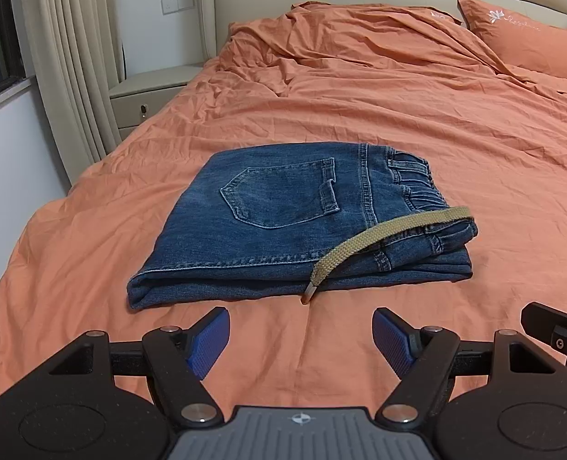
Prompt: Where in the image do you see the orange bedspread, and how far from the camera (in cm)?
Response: (459, 146), 54.5 cm

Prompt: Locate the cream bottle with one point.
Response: I can't find the cream bottle in this picture.

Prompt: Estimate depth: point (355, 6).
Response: 112.0 cm.

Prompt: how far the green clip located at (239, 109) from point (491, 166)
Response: I don't see the green clip anywhere in the frame.

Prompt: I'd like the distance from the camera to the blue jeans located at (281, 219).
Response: 35.7 cm.

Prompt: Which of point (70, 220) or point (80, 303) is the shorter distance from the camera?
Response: Point (80, 303).

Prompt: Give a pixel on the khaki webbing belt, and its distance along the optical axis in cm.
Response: (384, 230), 30.4 cm

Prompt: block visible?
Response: Nope.

